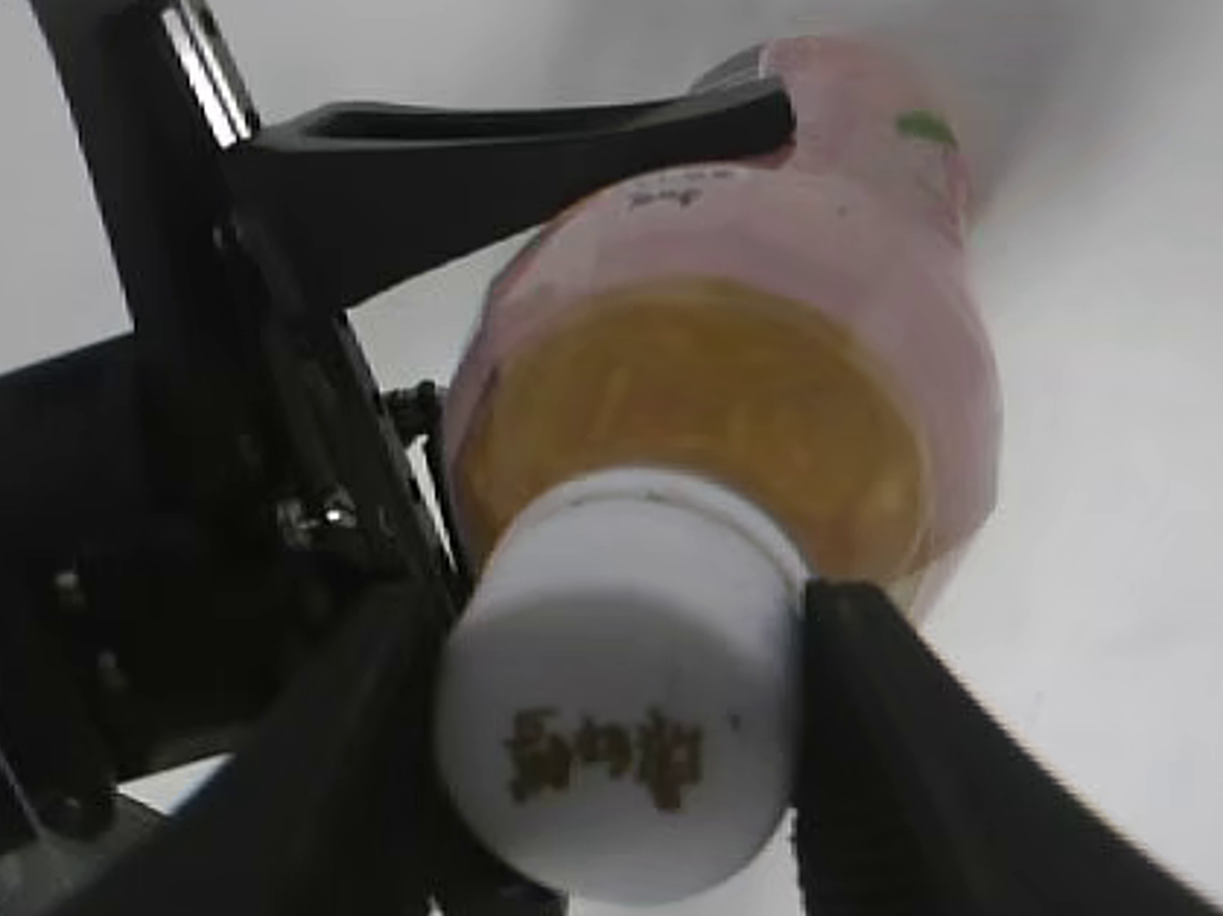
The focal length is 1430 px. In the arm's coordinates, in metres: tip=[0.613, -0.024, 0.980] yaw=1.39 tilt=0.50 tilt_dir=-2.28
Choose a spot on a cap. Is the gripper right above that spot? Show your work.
Cap: at (620, 722)
Going straight down, the gripper lands at: (626, 682)
Offset right in the picture ≈ 0.007 m
Offset up in the picture ≈ 0.003 m
Picture right, in the arm's axes = (cos(yaw), sin(yaw)) = (cos(1.39), sin(1.39)) = (0.180, 0.984)
Picture up, in the arm's axes = (-sin(yaw), cos(yaw)) = (-0.984, 0.180)
Move = offset right · picture right + offset up · picture up = 0.007 · (0.180, 0.984) + 0.003 · (-0.984, 0.180) = (-0.002, 0.007) m
New position = tip + move = (0.613, -0.024) + (-0.002, 0.007) = (0.611, -0.017) m
Length of the move = √((-0.002)² + 0.007²) = 0.007 m
Lined up (within 0.02 m)? 0.007 < 0.02, so yes
